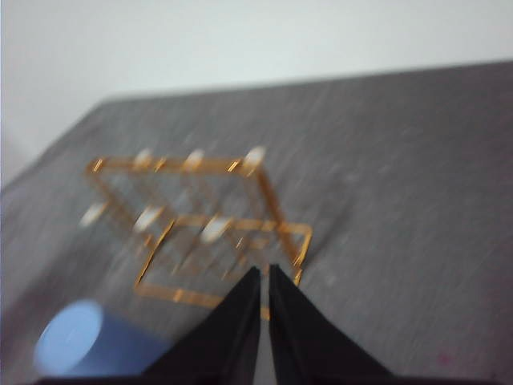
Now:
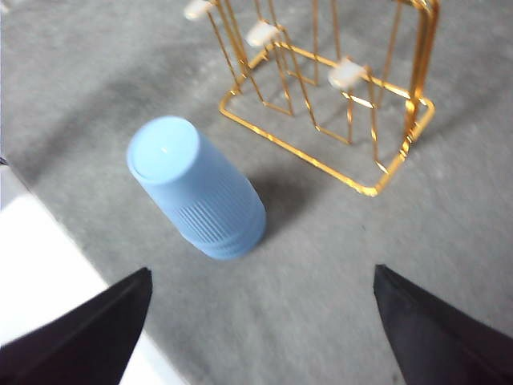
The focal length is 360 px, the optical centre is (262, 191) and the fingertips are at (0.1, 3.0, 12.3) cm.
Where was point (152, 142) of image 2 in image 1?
[58, 333]
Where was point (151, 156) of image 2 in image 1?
[57, 346]
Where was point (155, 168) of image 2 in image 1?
[61, 357]
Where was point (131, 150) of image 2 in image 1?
[38, 347]
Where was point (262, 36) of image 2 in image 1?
[146, 221]
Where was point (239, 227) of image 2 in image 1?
out of view
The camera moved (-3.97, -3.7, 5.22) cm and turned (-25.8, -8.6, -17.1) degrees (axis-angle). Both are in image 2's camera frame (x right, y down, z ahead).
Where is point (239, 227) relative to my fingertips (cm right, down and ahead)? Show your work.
Same point in image 1: out of view, so can't triangulate
Depth ~ 33.5 cm
Right of the camera = (x - centre x) * depth / focal length = (239 - 262) * 33.5 / 360 = -2.1 cm
Down from the camera = (y - centre y) * depth / focal length = (227 - 191) * 33.5 / 360 = 3.4 cm
Offset = (right, down, depth) - fingertips = (-2.1, 3.4, 33.5) - (0.1, 3.0, 12.3) = (-2.2, 0.4, 21.2) cm
Would the fingertips close on that exact spot? no
